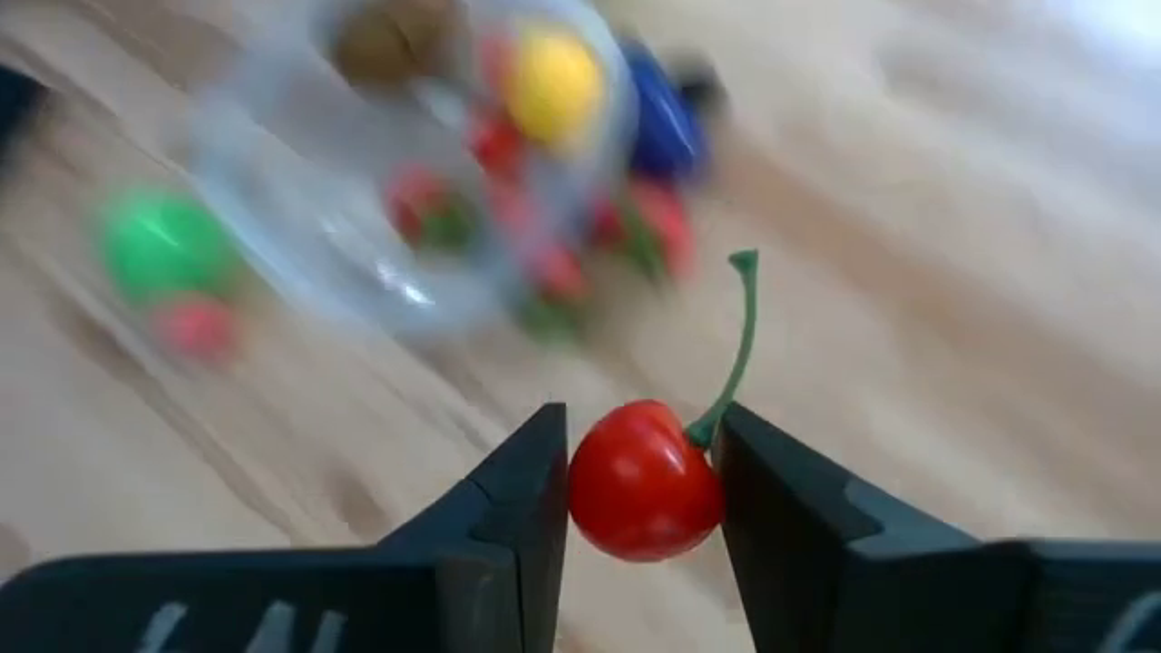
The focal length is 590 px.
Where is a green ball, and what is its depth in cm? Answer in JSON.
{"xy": [167, 245], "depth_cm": 25.7}
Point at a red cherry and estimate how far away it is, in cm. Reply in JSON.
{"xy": [643, 479], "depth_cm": 9.2}
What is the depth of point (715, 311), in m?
0.25
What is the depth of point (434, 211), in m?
0.28
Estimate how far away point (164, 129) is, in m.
0.33
